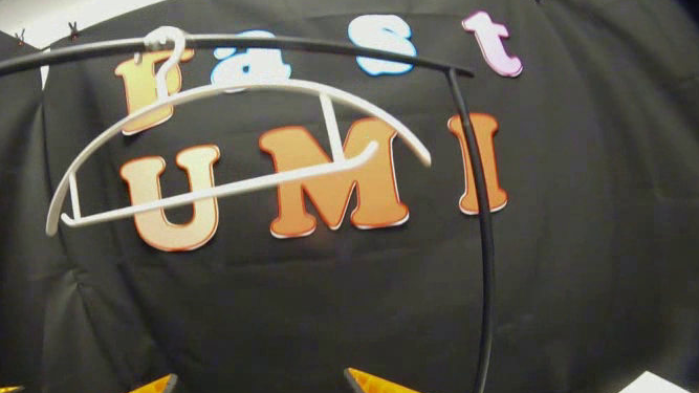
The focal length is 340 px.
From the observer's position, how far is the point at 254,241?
0.783 meters

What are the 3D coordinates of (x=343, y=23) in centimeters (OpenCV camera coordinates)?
(2.2, -62.5, 94.8)

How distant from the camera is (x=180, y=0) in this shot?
3.041 feet

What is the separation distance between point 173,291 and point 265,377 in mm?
369

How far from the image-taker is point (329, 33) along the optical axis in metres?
0.940

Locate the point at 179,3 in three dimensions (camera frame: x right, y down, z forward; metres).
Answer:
(-0.546, -0.835, 0.926)

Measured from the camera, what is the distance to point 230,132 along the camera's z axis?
865mm

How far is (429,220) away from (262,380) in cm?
64.7

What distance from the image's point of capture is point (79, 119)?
31.48 inches

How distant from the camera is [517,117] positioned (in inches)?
36.45

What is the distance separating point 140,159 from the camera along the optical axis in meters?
0.834

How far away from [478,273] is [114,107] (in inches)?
47.83

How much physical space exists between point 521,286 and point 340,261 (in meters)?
0.553

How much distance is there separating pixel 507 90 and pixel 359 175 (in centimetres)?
60.3

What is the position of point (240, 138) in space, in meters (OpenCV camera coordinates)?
(-0.287, -0.181, 0.860)

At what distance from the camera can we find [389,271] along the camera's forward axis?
79.6 centimetres

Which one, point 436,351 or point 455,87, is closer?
point 455,87

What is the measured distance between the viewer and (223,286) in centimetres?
76.6

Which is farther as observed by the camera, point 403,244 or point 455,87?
point 403,244

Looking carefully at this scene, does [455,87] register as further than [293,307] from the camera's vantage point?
No

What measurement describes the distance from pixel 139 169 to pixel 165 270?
34.7cm
